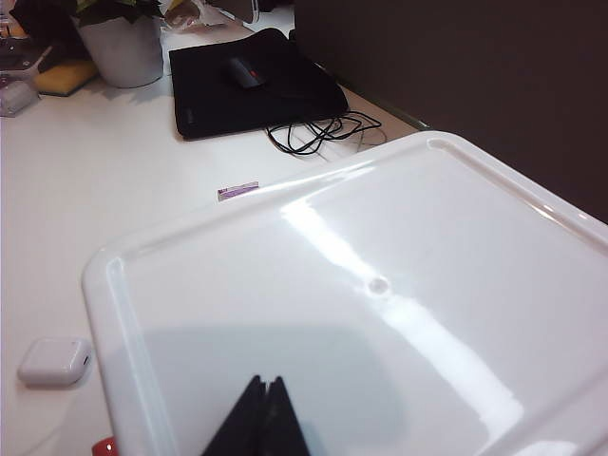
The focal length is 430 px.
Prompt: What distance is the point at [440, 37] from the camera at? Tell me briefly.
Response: Roughly 0.561 m from the viewpoint.

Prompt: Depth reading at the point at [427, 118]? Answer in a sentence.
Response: It's 0.646 m away.

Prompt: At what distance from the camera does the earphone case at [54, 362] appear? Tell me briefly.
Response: 0.382 m or so.

